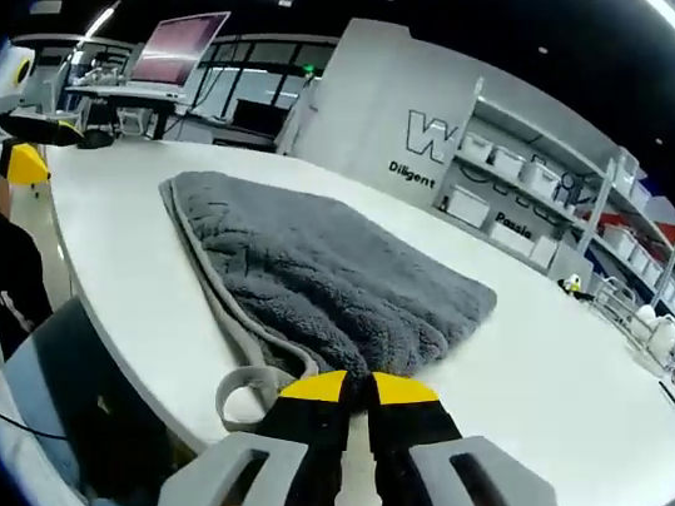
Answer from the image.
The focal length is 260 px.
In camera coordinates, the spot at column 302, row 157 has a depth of 288 centimetres.
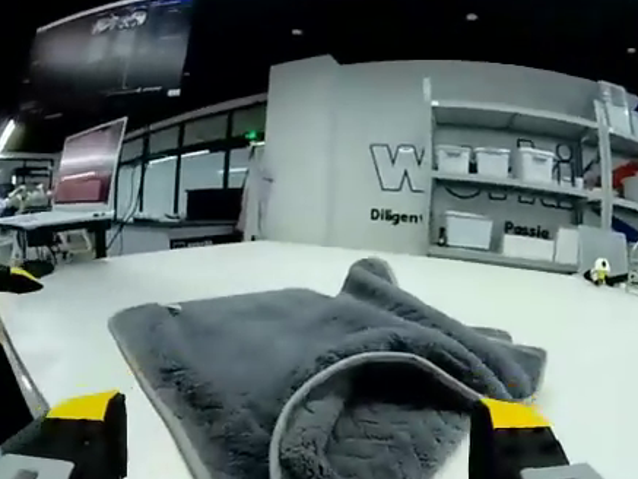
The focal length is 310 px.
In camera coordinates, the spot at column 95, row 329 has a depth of 27 centimetres.
